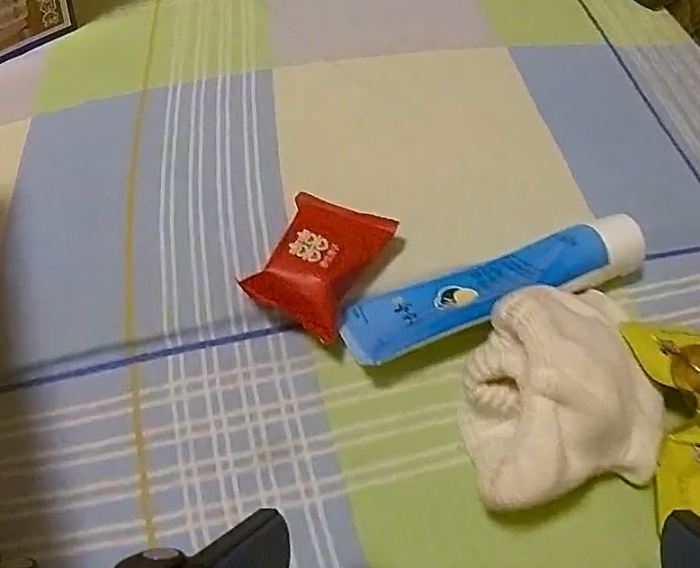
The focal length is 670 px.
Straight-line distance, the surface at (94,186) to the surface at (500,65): 243 millimetres.
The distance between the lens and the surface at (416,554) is 224 millimetres.
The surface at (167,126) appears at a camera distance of 352 millimetres.
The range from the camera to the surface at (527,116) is 361 millimetres.
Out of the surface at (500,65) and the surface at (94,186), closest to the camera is the surface at (94,186).
